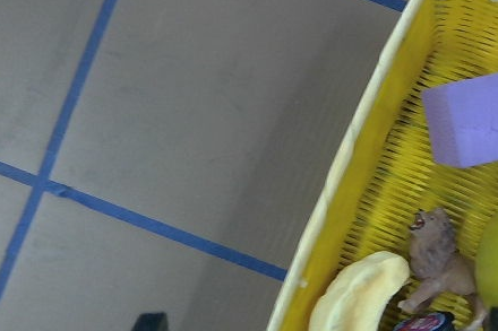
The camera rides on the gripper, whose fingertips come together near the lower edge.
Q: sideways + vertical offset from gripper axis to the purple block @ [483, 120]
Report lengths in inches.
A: right by 4.7 inches / up by 1.8 inches
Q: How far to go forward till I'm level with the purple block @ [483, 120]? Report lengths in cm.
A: approx. 19.8 centimetres
